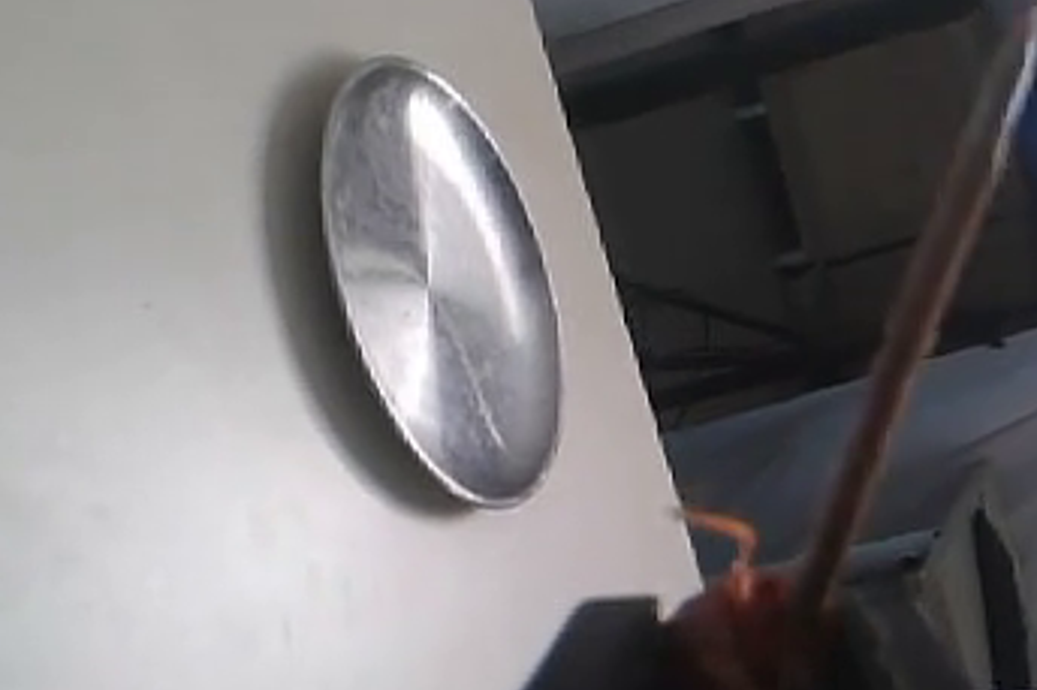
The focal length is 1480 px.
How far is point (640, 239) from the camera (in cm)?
329.1
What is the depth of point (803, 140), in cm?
365.9
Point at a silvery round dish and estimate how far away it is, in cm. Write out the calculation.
Location: (429, 230)
Endpoints: (370, 65), (516, 502)
Span in pixels = √((516 - 370)² + (502 - 65)²) = 461 px
True span ≈ 20.2 cm
Depth = focal length · true span / span in pixels = 1480 · 20.2 / 461 = 64.9 cm
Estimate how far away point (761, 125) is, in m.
3.761
